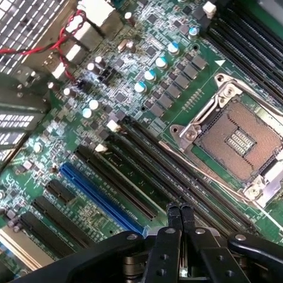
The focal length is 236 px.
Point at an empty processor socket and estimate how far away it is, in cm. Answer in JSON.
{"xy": [243, 140], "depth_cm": 19.7}
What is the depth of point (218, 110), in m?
0.196
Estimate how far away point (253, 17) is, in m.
0.187
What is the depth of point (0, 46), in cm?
14.8
